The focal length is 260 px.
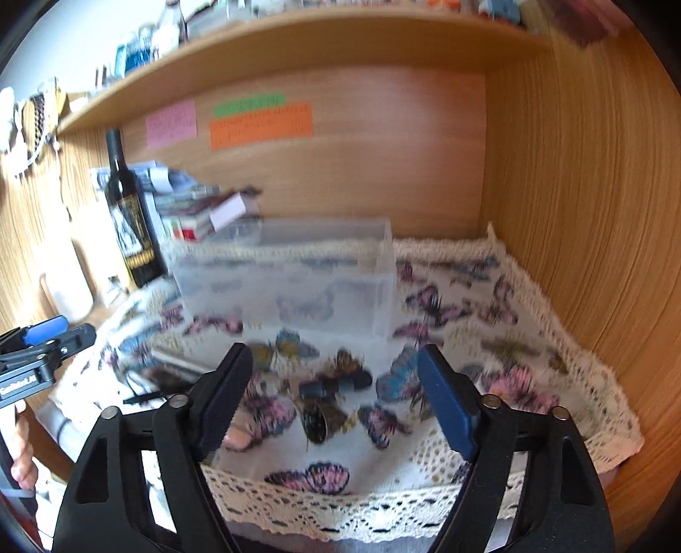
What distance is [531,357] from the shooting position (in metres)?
0.198

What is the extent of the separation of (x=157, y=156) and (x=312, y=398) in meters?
0.580

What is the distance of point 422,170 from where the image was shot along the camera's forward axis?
421 millimetres

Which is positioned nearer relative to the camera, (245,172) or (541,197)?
(541,197)

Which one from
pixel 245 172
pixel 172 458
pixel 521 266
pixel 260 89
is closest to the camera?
pixel 172 458

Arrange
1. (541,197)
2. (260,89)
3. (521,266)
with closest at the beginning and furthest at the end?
(541,197)
(521,266)
(260,89)

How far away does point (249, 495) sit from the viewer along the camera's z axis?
0.127m

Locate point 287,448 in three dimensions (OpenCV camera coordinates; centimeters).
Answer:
(-3.4, 12.2, 16.4)

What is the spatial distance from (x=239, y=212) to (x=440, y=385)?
1.383 feet

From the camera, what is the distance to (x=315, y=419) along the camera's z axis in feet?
0.605

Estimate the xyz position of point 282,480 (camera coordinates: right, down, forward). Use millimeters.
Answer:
(-35, 136, 140)

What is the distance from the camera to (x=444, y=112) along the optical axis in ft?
1.172

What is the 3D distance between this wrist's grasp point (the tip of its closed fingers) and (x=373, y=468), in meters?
0.096

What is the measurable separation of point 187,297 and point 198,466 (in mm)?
286

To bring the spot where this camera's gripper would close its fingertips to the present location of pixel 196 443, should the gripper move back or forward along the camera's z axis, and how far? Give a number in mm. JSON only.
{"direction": "back", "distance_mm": 76}

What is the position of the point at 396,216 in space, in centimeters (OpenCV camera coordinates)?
(11.6, -12.3, 47.1)

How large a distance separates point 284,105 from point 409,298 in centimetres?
38.4

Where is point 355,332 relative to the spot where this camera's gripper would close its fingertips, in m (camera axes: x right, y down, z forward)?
(0.021, 0.016, 0.140)

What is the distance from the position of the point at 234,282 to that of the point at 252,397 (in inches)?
4.74

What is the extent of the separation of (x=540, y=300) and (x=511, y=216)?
14.1cm

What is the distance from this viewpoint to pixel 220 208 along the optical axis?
420 mm

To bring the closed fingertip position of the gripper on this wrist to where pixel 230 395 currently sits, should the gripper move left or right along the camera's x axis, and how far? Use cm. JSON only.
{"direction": "left", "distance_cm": 3.7}

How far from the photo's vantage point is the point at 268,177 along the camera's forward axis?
45.8cm

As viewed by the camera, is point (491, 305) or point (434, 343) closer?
point (434, 343)

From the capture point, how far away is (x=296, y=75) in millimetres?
350

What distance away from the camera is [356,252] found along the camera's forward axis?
42.4 cm

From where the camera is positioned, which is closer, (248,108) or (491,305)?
(491,305)
